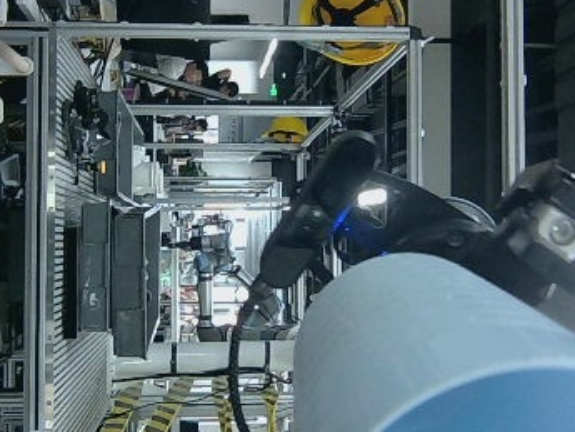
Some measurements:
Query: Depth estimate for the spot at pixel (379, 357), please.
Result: 0.157 m.
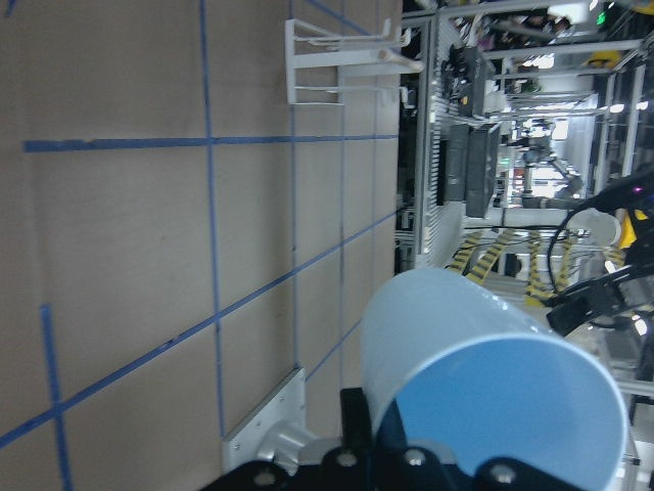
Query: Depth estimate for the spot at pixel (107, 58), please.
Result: 0.470 m.
